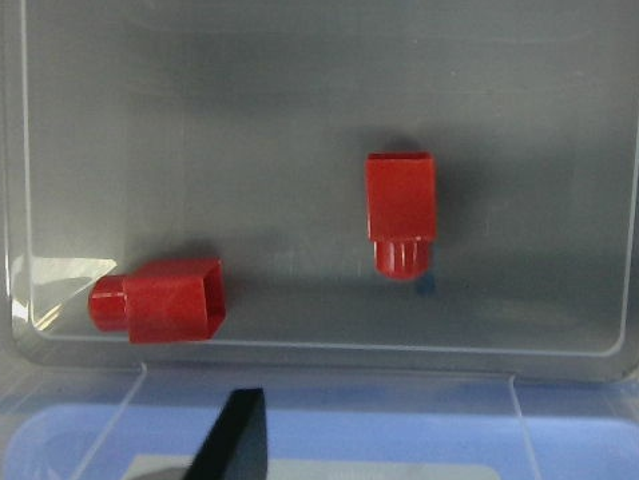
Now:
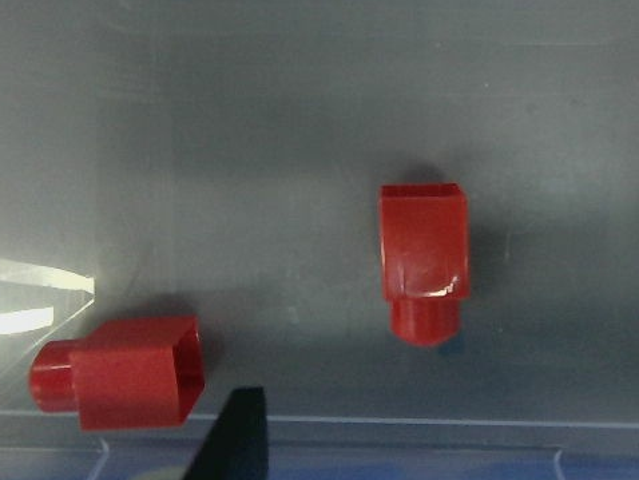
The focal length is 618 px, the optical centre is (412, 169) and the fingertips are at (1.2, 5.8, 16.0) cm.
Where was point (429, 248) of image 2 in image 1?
[405, 200]
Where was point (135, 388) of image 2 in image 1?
[174, 312]
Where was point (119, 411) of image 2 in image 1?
[161, 329]
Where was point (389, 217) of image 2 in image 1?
[374, 176]
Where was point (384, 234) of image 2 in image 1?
[370, 189]
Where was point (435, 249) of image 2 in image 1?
[410, 201]
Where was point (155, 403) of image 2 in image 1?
[189, 323]
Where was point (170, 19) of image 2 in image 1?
[191, 18]
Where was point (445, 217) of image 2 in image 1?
[418, 176]
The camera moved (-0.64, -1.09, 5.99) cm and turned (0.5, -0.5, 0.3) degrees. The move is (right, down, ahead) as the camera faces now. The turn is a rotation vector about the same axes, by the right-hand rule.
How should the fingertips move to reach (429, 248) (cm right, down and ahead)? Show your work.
In image 1: (405, 200)
Lens distortion: small
With the camera's turn undone = (405, 200) rotated by (-0.5, 0.5, -0.3) degrees = (411, 205)
Parallax in y = 205 - 248 = -43 px
Pixels from centre = 205 - 169 = 36 px
Depth = (focal length · move down - pixels from centre · move ahead) / parallax = (618 · (-1.09) - 36 · 5.99) / (-43) = (-673.62 - 215.64) / (-43) = -889.26 / (-43) = 20.7 cm
Right of the camera = (x - centre x) · depth / focal length = (429 - 412) · 20.7 / 618 = 0.6 cm
Down from the camera = (y - centre y) · depth / focal length = (248 - 169) · 20.7 / 618 = 2.6 cm
From the fingertips = (right, down, depth) - fingertips = (0.6, 2.6, 20.7) - (1.2, 5.8, 16.0) = (-0.6, -3.2, 4.7) cm
Would closing now pinch that exact spot? no
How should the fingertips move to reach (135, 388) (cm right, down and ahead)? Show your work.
In image 1: (174, 312)
Lens distortion: small
With the camera's turn undone = (174, 312) rotated by (-0.5, 0.5, -0.3) degrees = (180, 318)
Parallax in y = 318 - 388 = -70 px
Pixels from centre = 318 - 169 = 149 px
Depth = (focal length · move down - pixels from centre · move ahead) / parallax = (618 · (-1.09) - 149 · 5.99) / (-70) = (-673.62 - 892.51) / (-70) = -1566.13 / (-70) = 22.4 cm
Right of the camera = (x - centre x) · depth / focal length = (135 - 412) · 22.4 / 618 = -10.0 cm
Down from the camera = (y - centre y) · depth / focal length = (388 - 169) · 22.4 / 618 = 7.9 cm
From the fingertips = (right, down, depth) - fingertips = (-10.0, 7.9, 22.4) - (1.2, 5.8, 16.0) = (-11.2, 2.1, 6.4) cm
Would closing now pinch that exact spot? no
